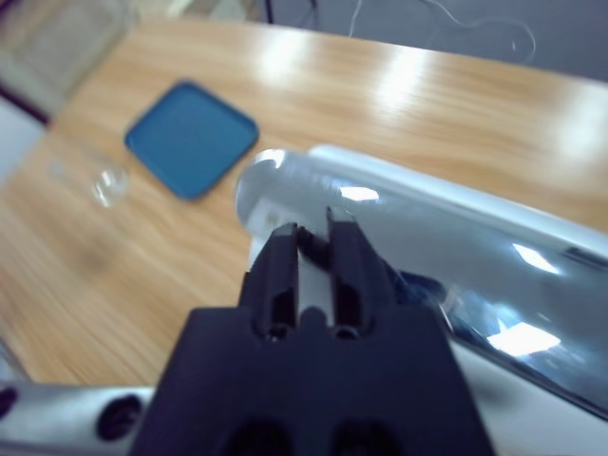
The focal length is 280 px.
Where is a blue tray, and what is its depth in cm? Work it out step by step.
Position in the image: (191, 137)
Edge pixels: (154, 173), (225, 102)
Apparent span = sqrt((225 - 154)^2 + (173 - 102)^2) = 100 px
Actual span: about 16.6 cm
Depth = focal length * actual span / apparent span = 280 * 16.6 / 100 = 46.5 cm
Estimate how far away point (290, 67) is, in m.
0.475
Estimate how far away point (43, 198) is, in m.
0.513
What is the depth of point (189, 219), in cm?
41.4
